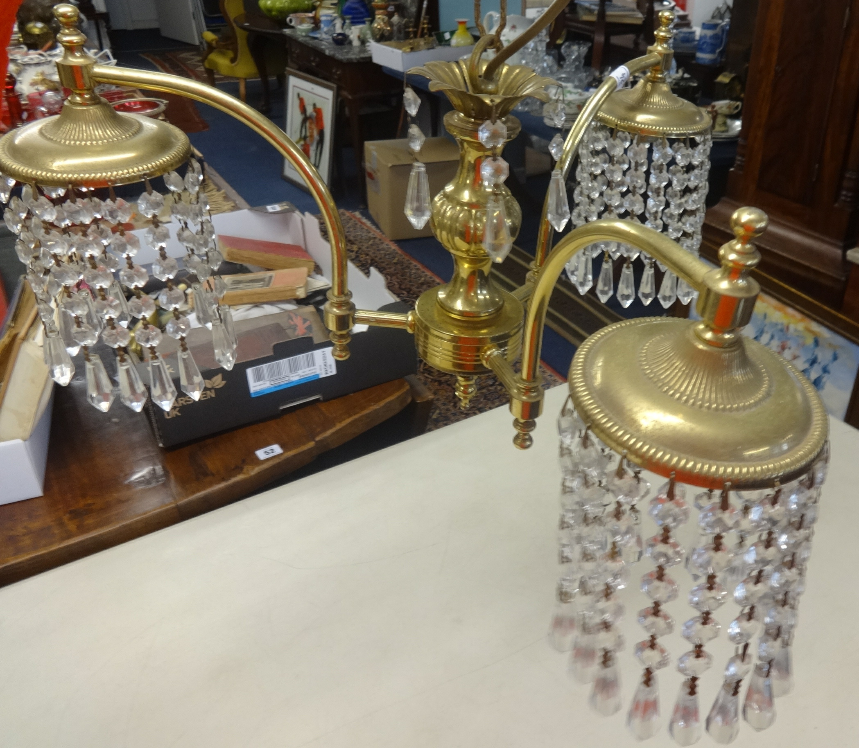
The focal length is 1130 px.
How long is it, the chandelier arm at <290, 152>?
roughly 23.0 cm

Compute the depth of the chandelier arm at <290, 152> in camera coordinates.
roughly 71.8 cm

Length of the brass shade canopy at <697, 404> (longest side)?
roughly 13.3 cm

